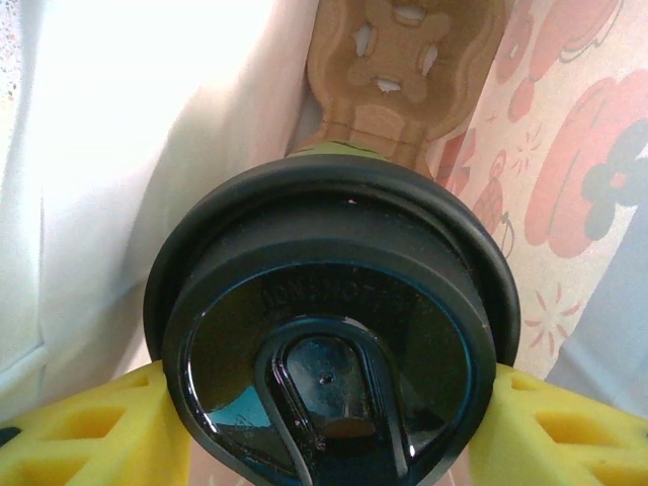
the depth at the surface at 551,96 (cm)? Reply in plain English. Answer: The z-distance from the camera to the surface at 551,96 is 15.7 cm.
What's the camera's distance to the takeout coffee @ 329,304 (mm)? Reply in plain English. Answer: The distance between the lens and the takeout coffee @ 329,304 is 77 mm.
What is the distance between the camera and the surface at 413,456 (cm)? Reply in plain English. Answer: The range from the camera to the surface at 413,456 is 9.0 cm.
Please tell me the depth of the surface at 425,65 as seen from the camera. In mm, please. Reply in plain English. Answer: In camera coordinates, the surface at 425,65 has a depth of 263 mm.
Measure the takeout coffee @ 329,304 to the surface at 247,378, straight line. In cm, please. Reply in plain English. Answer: The 3D distance between the takeout coffee @ 329,304 and the surface at 247,378 comes to 2.5 cm.
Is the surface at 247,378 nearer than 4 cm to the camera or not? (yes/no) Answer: no
